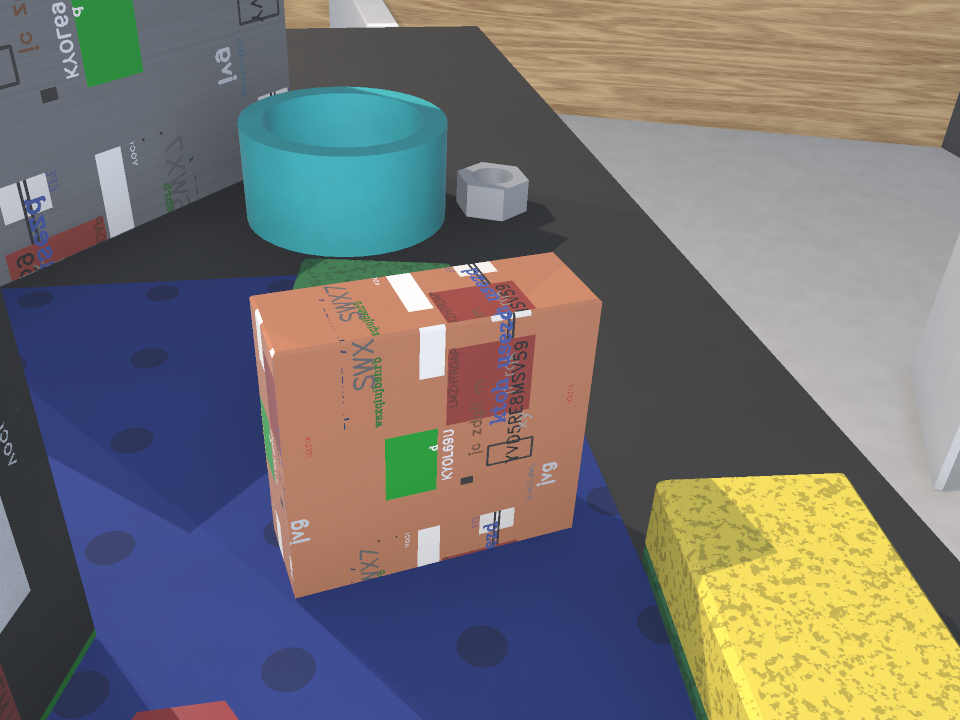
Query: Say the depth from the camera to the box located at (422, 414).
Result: 23.2 centimetres
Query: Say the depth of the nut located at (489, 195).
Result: 45.4 centimetres
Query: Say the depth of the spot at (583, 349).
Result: 24.1 centimetres
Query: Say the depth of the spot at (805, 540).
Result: 23.4 centimetres
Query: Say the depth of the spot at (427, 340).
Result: 22.1 centimetres
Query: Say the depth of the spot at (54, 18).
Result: 36.5 centimetres
